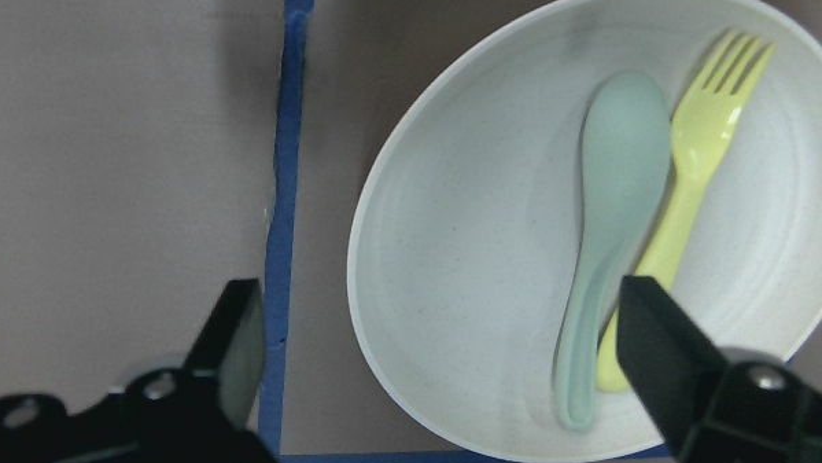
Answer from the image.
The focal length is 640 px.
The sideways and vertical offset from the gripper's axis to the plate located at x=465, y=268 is 0.6 inches right and 1.2 inches down.
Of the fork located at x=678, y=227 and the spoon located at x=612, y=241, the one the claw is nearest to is the spoon.
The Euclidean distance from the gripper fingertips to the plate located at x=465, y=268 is 3.7 inches.
